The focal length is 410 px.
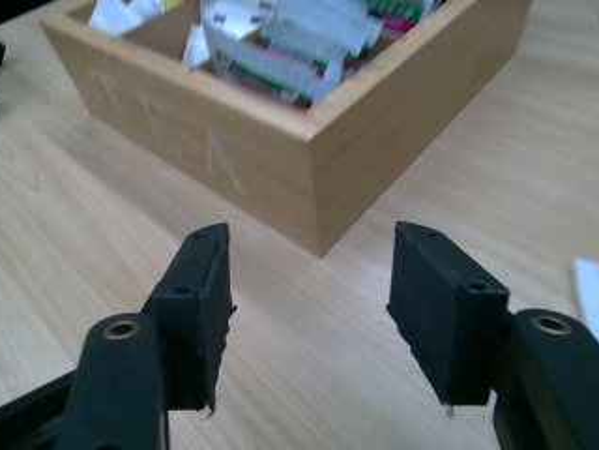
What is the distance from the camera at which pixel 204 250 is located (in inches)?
3.37

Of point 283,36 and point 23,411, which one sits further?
point 283,36

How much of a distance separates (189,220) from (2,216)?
0.126 m

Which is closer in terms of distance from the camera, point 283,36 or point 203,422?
point 203,422

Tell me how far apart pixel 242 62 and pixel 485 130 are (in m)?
0.151

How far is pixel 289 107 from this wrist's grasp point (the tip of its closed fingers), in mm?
71

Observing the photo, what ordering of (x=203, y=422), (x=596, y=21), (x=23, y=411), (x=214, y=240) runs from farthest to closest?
(x=596, y=21) > (x=203, y=422) > (x=214, y=240) > (x=23, y=411)

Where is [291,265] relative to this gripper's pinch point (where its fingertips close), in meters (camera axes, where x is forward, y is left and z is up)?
(0.090, 0.007, -0.014)

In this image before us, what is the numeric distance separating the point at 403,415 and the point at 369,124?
0.385 ft

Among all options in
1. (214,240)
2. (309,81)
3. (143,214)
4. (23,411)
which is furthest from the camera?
(143,214)

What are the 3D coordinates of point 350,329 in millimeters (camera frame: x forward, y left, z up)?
(179, -22, -45)

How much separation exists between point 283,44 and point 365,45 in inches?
1.92

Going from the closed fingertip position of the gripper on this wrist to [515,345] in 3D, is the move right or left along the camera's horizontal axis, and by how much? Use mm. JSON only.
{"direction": "right", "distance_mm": 32}

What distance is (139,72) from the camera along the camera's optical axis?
204 mm

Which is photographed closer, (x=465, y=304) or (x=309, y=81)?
(x=465, y=304)

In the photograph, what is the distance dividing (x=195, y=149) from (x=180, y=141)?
1.4cm

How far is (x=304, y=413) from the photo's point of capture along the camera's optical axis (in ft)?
0.519

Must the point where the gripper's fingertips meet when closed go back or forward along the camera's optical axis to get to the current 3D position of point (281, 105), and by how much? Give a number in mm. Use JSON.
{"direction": "forward", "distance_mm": 49}

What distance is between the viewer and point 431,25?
191 mm

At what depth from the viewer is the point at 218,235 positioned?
93mm

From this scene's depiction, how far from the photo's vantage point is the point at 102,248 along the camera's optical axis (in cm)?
22.2

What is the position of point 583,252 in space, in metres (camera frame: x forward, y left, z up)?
(0.194, -0.131, -0.012)

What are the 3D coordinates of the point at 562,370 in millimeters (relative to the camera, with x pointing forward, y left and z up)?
(57, -36, -20)

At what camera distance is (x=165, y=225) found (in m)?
0.228

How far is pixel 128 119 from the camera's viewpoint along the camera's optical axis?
259mm

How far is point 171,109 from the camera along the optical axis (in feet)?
0.683
